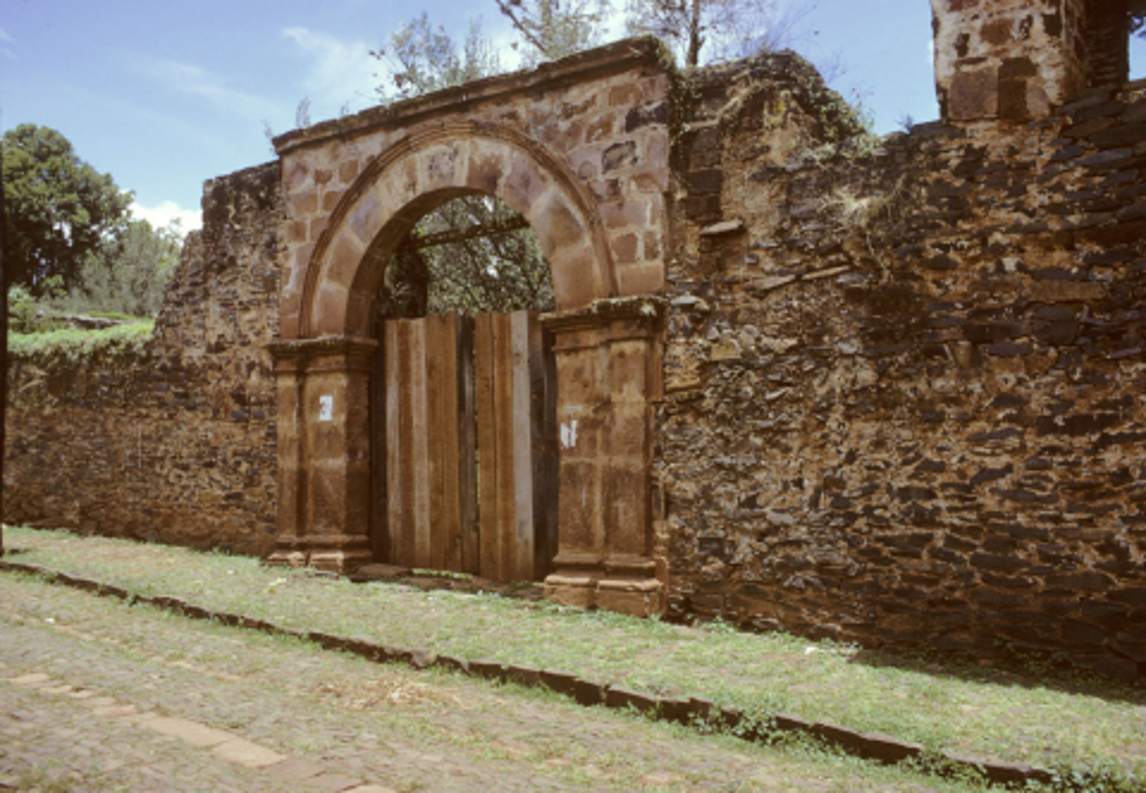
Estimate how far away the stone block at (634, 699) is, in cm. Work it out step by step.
Endpoints: (605, 695), (657, 707)
Physical size ≈ 23.9 cm
Apparent size = √((657 - 605)² + (707 - 695)²) = 53 px
Focal length ≈ 900 px
Distance = focal length × physical size / apparent size = 900 × 23.9 / 53 = 405.8 cm
